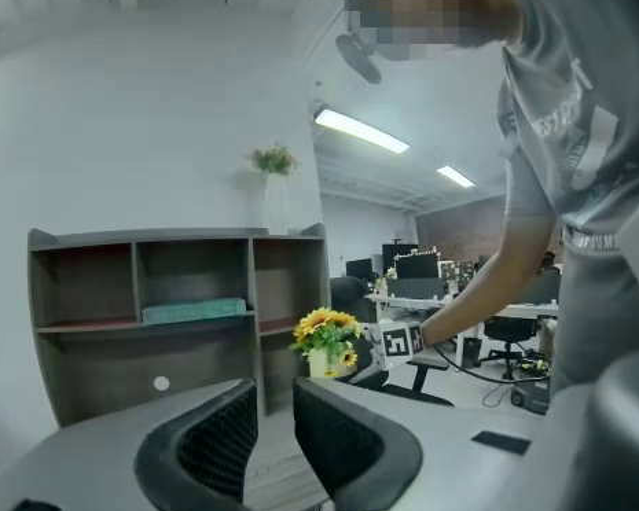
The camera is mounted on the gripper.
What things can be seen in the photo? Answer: There is a person, a wooden shelf unit, two flower arrangements, a teal object on the shelf, desks, monitors, office chairs and ceiling lights.
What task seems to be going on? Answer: A person seems to be placing or picking up a small pot of yellow flowers near the shelf.
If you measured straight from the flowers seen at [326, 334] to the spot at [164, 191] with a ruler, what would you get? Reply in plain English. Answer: Around 20.6 inches.
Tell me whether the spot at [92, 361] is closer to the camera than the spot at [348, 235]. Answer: Yes
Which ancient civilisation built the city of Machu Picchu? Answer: Machu Picchu was built by the Inca.
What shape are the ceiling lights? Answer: The ceiling lights are long rectangles.
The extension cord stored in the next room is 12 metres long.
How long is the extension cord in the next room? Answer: The extension cord is 12 metres long.
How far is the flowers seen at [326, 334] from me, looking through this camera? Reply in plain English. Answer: It's about 17.6 inches away.
